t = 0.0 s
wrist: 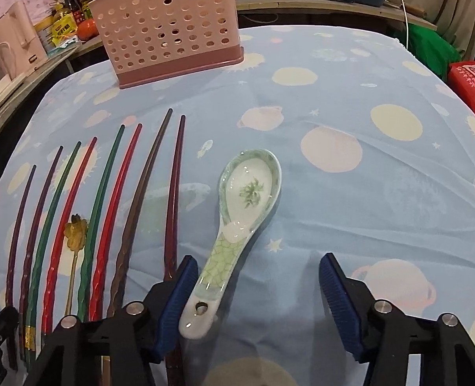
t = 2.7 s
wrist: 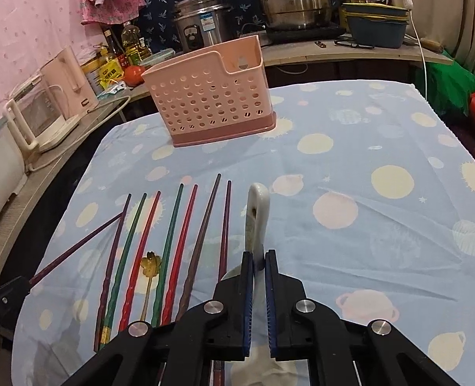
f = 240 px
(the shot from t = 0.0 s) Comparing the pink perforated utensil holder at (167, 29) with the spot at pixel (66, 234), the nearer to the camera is the spot at pixel (66, 234).
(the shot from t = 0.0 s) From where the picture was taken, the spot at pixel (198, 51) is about 266 mm away.
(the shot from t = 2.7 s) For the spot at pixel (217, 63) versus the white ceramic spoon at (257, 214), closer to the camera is the white ceramic spoon at (257, 214).
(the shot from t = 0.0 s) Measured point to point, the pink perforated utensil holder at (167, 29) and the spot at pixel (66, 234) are 246 mm apart.
